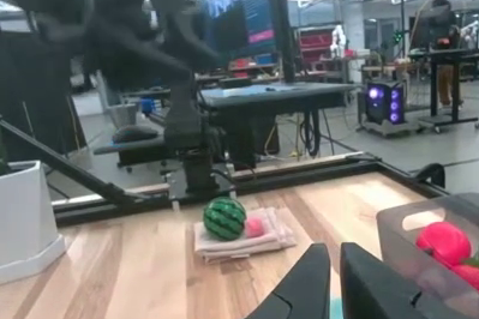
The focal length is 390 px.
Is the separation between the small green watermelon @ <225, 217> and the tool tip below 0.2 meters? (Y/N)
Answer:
N
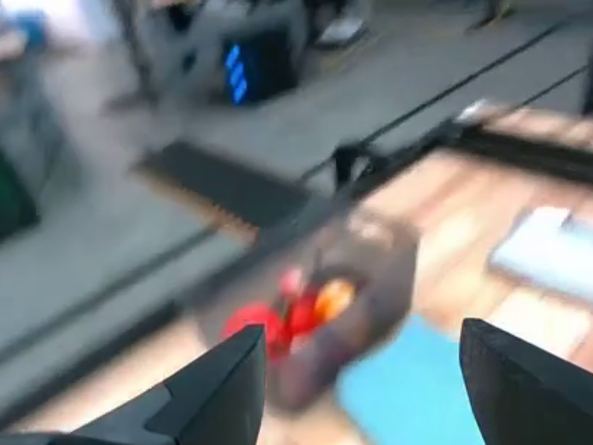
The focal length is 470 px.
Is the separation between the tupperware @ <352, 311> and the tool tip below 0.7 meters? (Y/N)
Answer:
Y
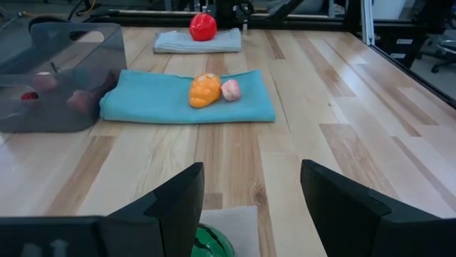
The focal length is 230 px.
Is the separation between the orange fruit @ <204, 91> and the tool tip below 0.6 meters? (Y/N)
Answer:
Y
